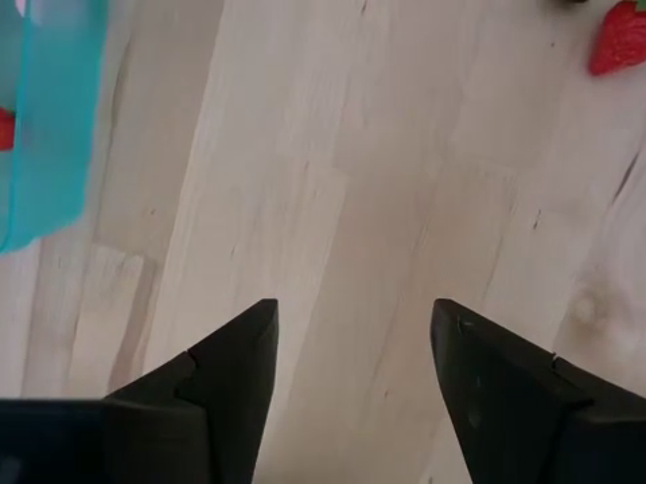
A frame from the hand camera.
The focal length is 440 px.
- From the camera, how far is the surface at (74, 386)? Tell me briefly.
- The estimated depth of the surface at (74, 386) from the camera is 27.6 cm.
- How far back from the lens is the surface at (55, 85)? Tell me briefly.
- In this image, the depth of the surface at (55, 85) is roughly 21.6 cm.
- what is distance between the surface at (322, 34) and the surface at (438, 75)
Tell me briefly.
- The 3D distance between the surface at (322, 34) and the surface at (438, 75) comes to 6.7 cm.
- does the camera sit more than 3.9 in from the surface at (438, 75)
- yes
